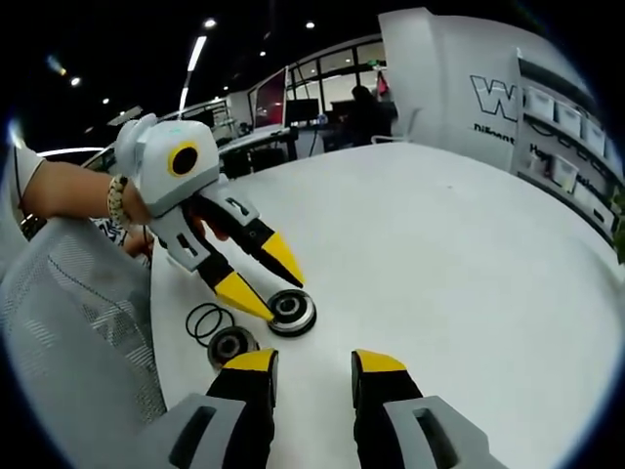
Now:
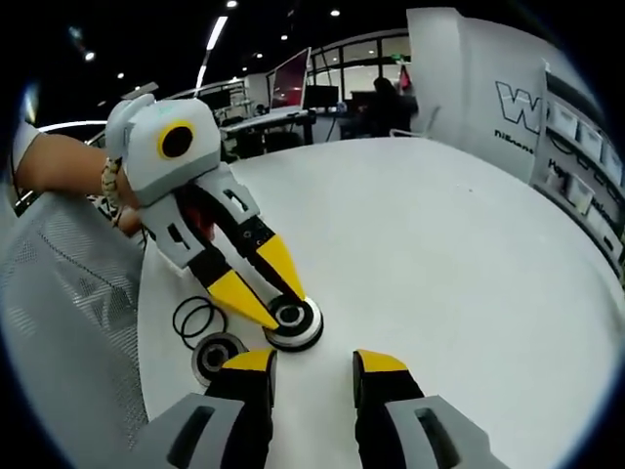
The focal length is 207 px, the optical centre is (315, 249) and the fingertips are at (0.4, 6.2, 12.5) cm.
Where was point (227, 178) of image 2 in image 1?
[226, 188]
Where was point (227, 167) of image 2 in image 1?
[225, 179]
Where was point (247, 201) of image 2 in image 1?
[248, 206]
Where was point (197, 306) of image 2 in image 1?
[207, 311]
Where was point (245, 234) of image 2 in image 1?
[251, 234]
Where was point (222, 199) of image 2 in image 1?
[225, 206]
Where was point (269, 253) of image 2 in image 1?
[272, 248]
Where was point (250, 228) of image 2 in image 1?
[254, 228]
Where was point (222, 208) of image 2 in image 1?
[226, 214]
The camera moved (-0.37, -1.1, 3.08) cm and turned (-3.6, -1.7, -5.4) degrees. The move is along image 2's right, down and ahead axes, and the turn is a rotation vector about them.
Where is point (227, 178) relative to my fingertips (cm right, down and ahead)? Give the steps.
Same point in image 1: (226, 188)
Lens distortion: too large to triangulate
Estimated depth ≈ 14.8 cm
Right of the camera ≈ -7.0 cm
Down from the camera ≈ -5.7 cm
Offset = (right, down, depth) − fingertips = (-7.0, -5.7, 14.8) − (0.4, 6.2, 12.5) = (-7.4, -11.9, 2.3) cm
Would closing now pinch that exact spot? no
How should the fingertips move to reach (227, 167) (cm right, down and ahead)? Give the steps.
Same point in image 1: (225, 179)
Lens distortion: noticeable, but triangulation still works here
Without the rotation = (225, 179) rotated by (3.6, 1.7, 5.4) degrees = (238, 157)
Disparity in x = 238 − 227 = 11 px
Pixels from centre = 238 − 315 = -77 px
Depth = (focal length × move right − pixels from centre × move ahead) / disparity = (207 × (-0.37) − (-77) × 3.08) / 11 = (-76.59 − (-237.16)) / 11 = 160.57 / 11 = 14.6 cm
Right of the camera ≈ -7.0 cm
Down from the camera ≈ -6.5 cm
Offset = (right, down, depth) − fingertips = (-7.0, -6.5, 14.6) − (0.4, 6.2, 12.5) = (-7.4, -12.7, 2.1) cm
Would closing now pinch that exact spot? no
